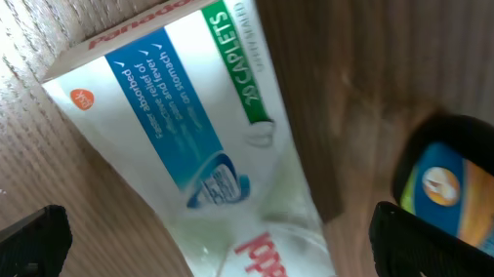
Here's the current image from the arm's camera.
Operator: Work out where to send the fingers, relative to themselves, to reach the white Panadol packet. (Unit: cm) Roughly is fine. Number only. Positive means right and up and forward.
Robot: (-1, +4, +0)
